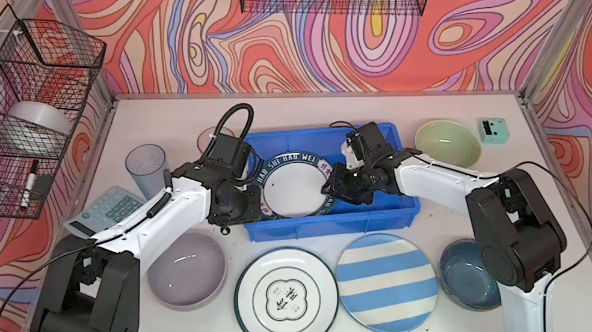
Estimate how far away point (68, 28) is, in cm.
84.2
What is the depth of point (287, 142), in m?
1.052
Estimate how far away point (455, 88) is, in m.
1.292
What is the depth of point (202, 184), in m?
0.628
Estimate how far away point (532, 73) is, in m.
1.250
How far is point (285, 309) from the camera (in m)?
0.848
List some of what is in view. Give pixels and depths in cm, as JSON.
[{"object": "lilac bowl", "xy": [191, 274], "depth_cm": 86.9}, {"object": "white tape roll", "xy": [30, 126], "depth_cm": 70.7}, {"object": "small mint timer box", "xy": [494, 130], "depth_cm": 113.5}]
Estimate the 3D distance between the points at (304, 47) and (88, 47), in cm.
52.8
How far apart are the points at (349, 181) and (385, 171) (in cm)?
14.3
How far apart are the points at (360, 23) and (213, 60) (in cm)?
40.1
